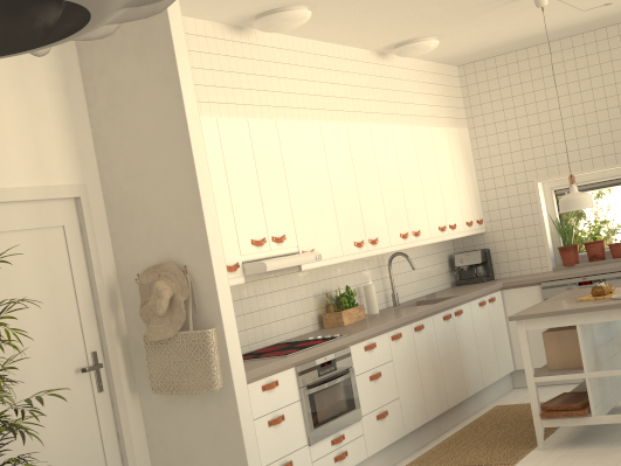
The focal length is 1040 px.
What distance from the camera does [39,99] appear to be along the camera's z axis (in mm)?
5114

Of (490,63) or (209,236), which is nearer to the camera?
(209,236)

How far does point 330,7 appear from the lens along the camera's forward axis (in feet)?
20.7

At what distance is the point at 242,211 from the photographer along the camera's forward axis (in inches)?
236

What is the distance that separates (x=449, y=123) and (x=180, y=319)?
15.5ft

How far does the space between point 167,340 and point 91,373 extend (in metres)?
0.42

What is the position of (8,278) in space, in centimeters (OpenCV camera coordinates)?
(-142, 21, 477)

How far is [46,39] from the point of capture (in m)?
0.80

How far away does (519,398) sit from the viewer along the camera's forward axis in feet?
28.1

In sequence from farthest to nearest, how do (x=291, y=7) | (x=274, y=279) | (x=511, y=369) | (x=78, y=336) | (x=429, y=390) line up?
(x=511, y=369) → (x=429, y=390) → (x=274, y=279) → (x=291, y=7) → (x=78, y=336)

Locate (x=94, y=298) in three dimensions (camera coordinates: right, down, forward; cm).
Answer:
(-111, 34, 526)

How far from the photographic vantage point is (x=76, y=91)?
5.38 m

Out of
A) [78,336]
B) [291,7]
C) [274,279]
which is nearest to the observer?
[78,336]

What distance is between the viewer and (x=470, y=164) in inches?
376

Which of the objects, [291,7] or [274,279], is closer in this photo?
[291,7]

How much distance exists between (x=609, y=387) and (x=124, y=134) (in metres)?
3.61

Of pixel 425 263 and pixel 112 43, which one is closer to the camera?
pixel 112 43

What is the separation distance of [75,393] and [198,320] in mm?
712

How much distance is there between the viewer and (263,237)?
6158 mm

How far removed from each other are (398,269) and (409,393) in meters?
1.74

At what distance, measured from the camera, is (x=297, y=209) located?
6.58 metres

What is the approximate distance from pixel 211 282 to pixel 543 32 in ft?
15.3

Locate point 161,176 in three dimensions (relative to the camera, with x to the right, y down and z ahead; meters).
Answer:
(-0.75, -0.29, 5.24)
